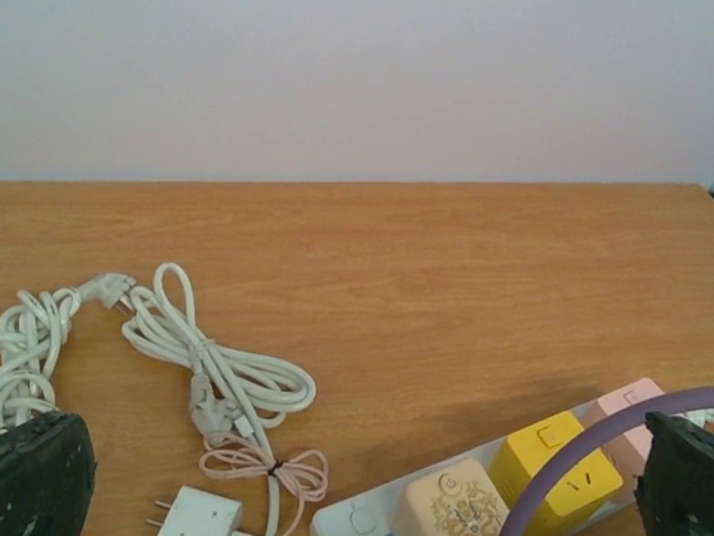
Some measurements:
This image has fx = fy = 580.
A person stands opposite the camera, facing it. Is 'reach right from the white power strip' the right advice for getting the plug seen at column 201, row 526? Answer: Yes.
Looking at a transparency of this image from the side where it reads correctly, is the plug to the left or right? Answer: Left.
